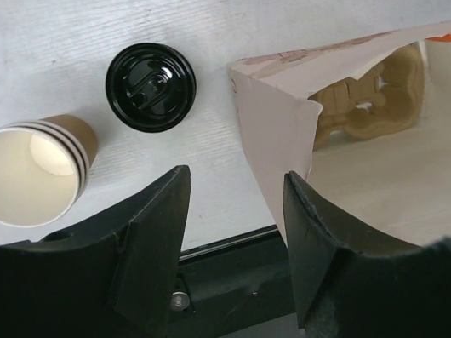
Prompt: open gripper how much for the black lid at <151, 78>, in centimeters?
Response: 8.9

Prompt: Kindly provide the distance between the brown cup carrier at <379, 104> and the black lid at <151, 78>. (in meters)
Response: 0.271

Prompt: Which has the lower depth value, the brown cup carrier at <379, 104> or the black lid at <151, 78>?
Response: black lid

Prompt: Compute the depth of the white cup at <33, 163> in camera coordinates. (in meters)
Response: 0.349

